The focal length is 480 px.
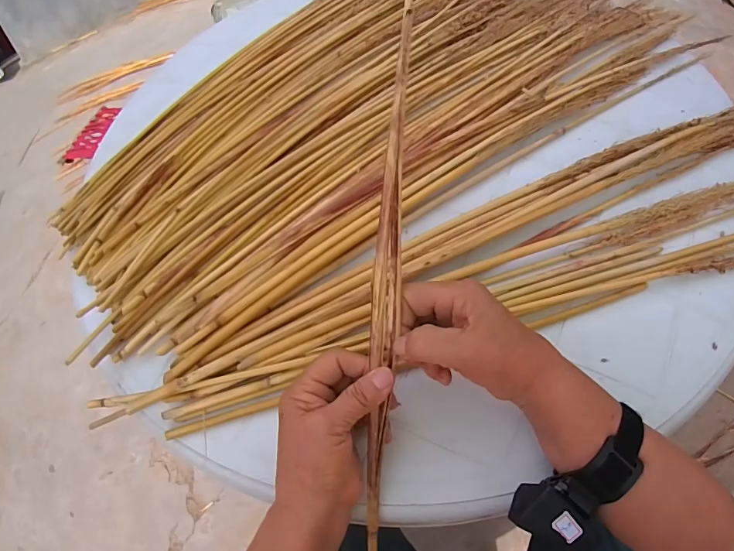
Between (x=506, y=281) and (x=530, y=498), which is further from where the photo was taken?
(x=506, y=281)

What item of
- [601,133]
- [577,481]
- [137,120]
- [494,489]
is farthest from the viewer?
[137,120]

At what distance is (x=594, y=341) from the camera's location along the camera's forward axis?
1.171 feet

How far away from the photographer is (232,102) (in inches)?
21.72

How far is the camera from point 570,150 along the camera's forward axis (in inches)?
18.36

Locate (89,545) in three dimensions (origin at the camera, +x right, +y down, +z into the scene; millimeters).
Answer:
(-753, 670, 942)

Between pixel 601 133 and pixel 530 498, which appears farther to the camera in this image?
pixel 601 133

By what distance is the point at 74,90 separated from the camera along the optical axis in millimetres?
2189

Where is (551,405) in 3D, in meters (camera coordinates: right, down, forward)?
(0.115, 0.080, 0.274)

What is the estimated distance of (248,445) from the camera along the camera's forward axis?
1.182 feet

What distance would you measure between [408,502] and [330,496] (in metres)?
0.08

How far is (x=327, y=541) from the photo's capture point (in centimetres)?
28.0

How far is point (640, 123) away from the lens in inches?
18.73

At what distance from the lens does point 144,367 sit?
15.87 inches

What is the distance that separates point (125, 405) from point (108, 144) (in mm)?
422

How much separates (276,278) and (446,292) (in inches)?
6.52

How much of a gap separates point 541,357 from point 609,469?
88 mm

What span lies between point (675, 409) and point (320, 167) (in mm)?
397

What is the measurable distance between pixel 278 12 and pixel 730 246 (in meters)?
0.81

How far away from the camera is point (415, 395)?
36.0 centimetres

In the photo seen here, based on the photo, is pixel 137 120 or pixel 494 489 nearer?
pixel 494 489

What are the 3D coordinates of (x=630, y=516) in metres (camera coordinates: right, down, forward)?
(0.175, 0.158, 0.251)

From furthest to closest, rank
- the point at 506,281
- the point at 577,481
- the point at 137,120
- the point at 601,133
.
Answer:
the point at 137,120
the point at 601,133
the point at 506,281
the point at 577,481
